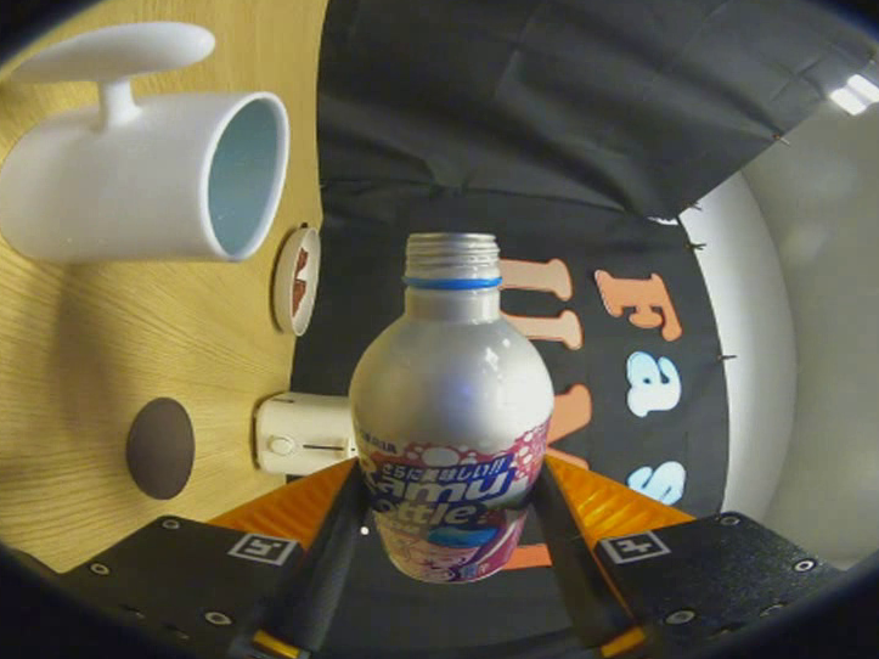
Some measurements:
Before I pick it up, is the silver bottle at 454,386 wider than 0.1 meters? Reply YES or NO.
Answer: NO.
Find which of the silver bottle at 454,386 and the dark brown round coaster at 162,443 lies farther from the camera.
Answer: I think the dark brown round coaster.
